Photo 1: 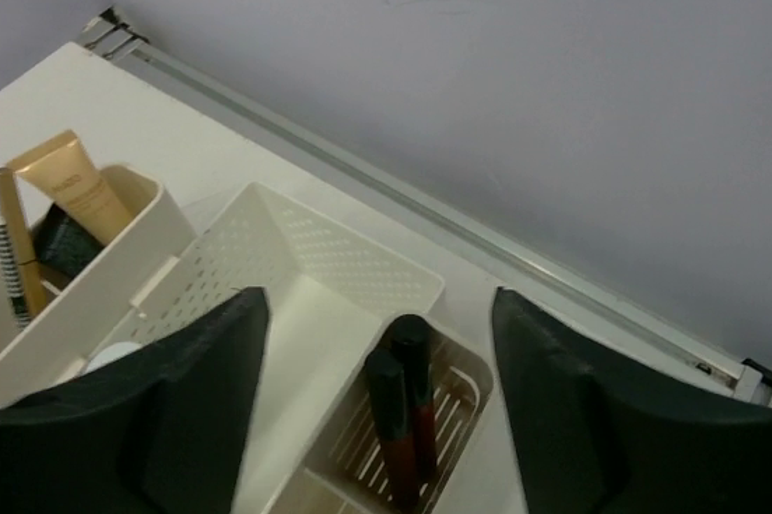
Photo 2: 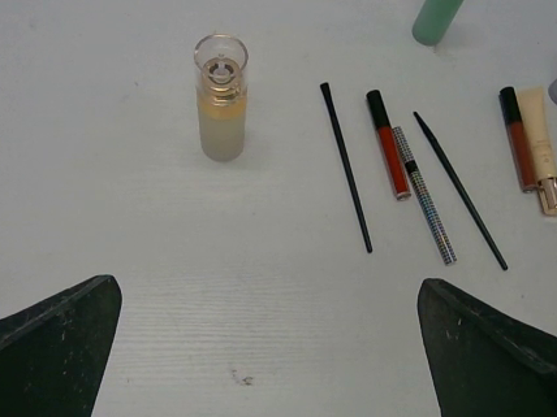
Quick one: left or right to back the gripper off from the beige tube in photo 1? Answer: right
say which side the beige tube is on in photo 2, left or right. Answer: right
